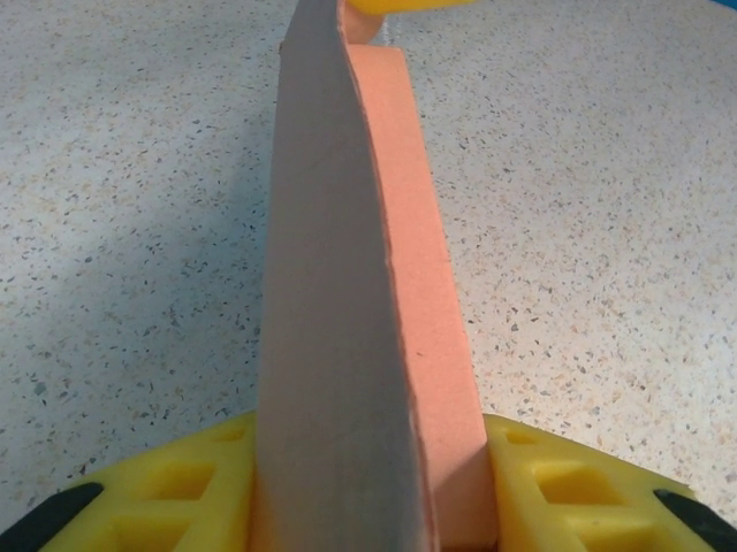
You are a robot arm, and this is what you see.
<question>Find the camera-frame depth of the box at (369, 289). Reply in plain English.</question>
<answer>Estimated at 83 mm.</answer>
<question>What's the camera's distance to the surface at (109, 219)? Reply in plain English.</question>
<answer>Somewhere near 225 mm.</answer>
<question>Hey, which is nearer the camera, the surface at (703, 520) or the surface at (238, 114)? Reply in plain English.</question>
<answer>the surface at (703, 520)</answer>
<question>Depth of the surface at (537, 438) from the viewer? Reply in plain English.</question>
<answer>I'd say 78 mm.</answer>
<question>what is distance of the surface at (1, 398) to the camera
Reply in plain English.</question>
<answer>Maybe 171 mm.</answer>
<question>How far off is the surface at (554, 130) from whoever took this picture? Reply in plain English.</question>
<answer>The depth is 303 mm.</answer>
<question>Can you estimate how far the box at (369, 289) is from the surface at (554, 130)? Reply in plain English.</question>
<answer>~273 mm</answer>
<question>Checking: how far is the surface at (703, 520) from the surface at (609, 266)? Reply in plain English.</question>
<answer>About 205 mm.</answer>
